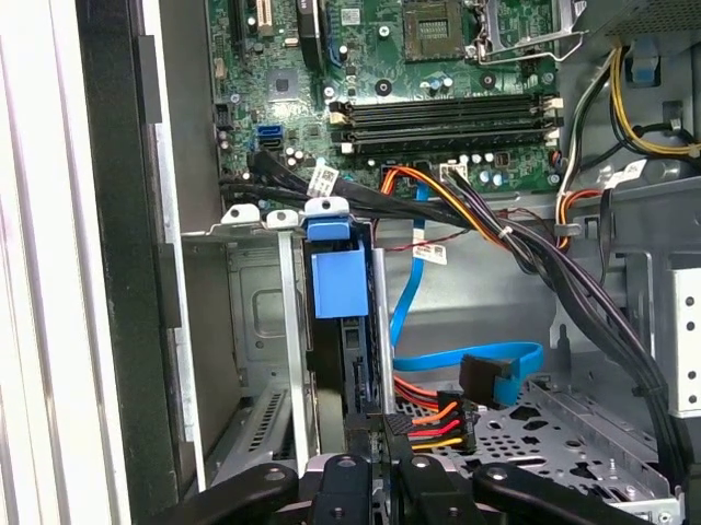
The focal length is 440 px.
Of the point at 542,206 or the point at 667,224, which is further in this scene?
the point at 542,206

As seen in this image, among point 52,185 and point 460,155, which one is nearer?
point 460,155

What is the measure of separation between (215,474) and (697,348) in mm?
215

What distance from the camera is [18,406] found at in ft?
1.101

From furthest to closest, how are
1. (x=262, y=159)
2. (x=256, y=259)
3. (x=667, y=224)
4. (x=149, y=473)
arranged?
(x=256, y=259) → (x=262, y=159) → (x=667, y=224) → (x=149, y=473)

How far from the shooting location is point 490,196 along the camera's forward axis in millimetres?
316

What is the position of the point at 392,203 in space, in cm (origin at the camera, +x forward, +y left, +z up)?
(25.3, -2.6, 3.7)

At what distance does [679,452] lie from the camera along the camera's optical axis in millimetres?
195

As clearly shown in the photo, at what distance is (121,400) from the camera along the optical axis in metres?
0.158

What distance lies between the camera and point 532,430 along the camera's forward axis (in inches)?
10.36

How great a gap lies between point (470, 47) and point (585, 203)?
0.448ft

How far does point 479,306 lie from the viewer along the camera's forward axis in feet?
1.101

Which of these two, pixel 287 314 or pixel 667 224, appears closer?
pixel 287 314

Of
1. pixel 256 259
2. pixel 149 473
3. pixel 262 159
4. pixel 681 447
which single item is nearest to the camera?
pixel 149 473

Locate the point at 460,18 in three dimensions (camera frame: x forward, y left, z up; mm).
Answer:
(306, -80, 178)

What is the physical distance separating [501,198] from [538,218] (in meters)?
0.032

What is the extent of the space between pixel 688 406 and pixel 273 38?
12.51 inches

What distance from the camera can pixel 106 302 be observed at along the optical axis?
0.515 feet

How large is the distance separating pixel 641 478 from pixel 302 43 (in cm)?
28.3

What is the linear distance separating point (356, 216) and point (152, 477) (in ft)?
0.538

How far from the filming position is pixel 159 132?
0.160 m

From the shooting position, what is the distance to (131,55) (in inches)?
6.01

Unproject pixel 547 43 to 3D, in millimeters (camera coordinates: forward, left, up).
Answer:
(302, -140, 158)
